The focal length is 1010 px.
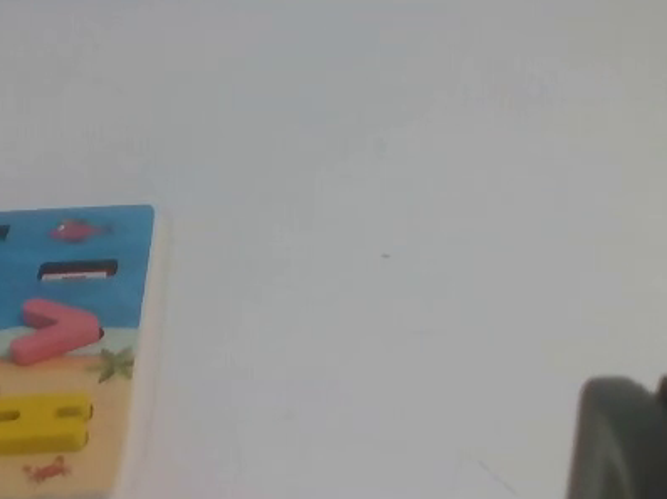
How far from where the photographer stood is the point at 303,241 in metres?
0.445

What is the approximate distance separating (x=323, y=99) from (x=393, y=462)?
27.4 cm

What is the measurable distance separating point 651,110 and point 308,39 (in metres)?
0.209

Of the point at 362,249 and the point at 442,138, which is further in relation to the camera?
the point at 442,138

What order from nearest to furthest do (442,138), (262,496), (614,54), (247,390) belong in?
1. (262,496)
2. (247,390)
3. (442,138)
4. (614,54)

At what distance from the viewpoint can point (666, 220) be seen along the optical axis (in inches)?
17.88

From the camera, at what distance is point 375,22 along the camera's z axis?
0.653m

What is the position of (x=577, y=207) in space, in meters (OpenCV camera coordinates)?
(0.108, -0.019, 0.465)

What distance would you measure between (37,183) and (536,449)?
0.909 ft

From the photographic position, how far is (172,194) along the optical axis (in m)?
0.480

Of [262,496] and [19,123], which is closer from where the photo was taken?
[262,496]

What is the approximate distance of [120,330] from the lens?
39.0 cm

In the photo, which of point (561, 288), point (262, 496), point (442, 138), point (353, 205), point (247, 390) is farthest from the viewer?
point (442, 138)

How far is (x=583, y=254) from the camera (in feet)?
1.423

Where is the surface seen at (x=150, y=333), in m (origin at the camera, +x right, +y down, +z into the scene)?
(-0.071, 0.033, 0.392)

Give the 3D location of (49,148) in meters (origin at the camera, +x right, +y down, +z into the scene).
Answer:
(-0.147, -0.053, 0.520)

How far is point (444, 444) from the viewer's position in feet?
1.122

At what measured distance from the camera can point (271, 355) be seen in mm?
381

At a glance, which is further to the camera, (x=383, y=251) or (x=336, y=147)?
(x=336, y=147)

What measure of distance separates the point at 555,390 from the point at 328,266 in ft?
0.363

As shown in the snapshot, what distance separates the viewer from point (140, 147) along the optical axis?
0.520 m

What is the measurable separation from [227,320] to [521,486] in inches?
5.22

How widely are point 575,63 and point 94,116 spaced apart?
0.896ft
